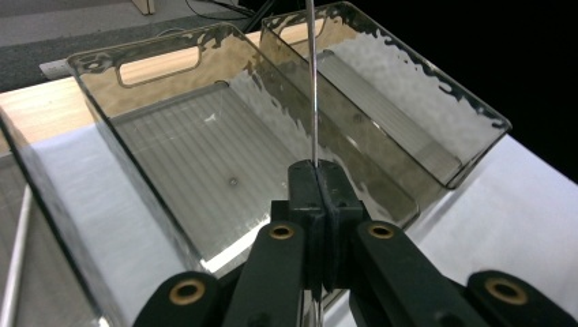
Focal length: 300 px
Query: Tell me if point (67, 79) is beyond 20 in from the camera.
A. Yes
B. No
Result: B
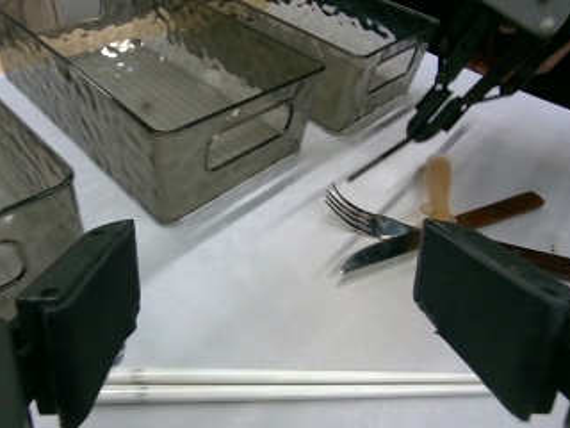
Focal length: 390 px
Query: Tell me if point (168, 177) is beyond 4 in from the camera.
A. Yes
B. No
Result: A
